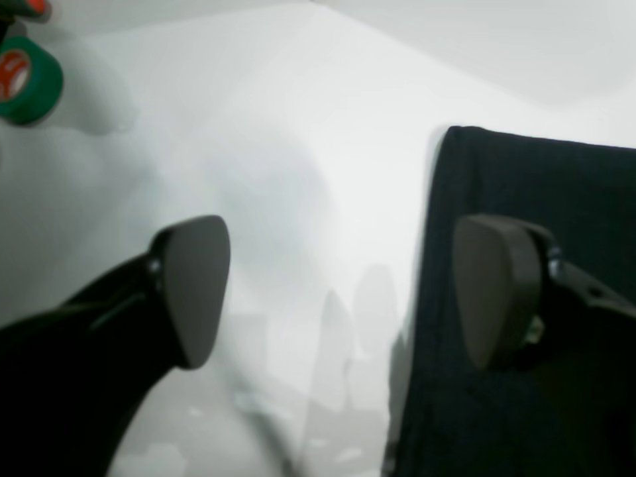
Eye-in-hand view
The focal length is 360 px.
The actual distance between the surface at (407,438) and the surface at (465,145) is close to 17 cm.
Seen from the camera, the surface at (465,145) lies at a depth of 20 cm.
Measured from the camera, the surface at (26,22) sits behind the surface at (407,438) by 11 cm.
